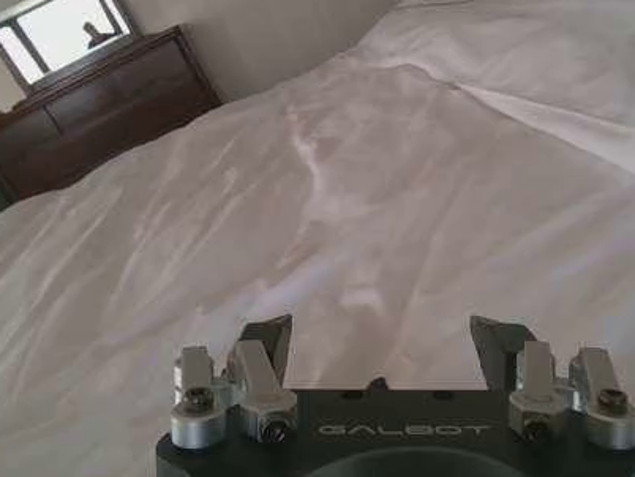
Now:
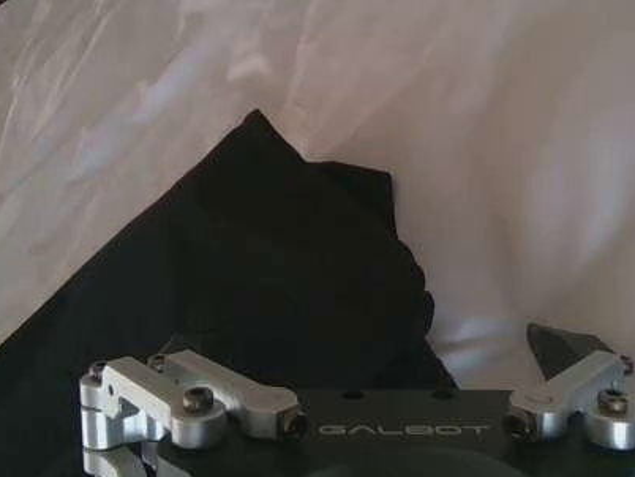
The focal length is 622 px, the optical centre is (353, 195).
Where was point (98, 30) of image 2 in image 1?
[226, 211]
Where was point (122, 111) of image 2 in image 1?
[238, 304]
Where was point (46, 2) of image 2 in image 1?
[179, 160]
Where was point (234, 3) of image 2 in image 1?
[358, 231]
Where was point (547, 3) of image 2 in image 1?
out of view
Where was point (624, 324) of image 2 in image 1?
out of view
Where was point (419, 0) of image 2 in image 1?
[533, 289]
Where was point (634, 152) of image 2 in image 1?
out of view
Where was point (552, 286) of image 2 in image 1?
out of view
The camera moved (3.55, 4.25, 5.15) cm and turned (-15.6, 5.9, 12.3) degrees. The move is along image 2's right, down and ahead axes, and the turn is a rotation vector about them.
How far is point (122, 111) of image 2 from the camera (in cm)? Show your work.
Match in image 1: (238, 304)
Lens distortion: small
Corrected for the turn = (238, 304) rotated by (15.6, -5.9, -12.3) degrees = (181, 164)
Shift in x = 181 − 122 = 59 px
Pixels from centre = 181 − 353 = -172 px
Depth = (focal length × move right − pixels from centre × move ahead) / shift = (622 × 3.55 − (-172) × 5.15) / 59 = (2208.1 − (-885.8)) / 59 = 3093.9 / 59 = 52.4 cm
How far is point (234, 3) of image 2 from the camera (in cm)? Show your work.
Match in image 1: (358, 231)
Lens distortion: small
Corrected for the turn = (358, 231) rotated by (15.6, -5.9, -12.3) degrees = (282, 66)
Shift in y = 66 − 3 = 63 px
Pixels from centre = 66 − 195 = -129 px
Depth = (focal length × move down − pixels from centre × move ahead) / shift = (622 × 4.25 − (-129) × 5.15) / 63 = (2643.5 − (-664.35)) / 63 = 3307.85 / 63 = 52.5 cm
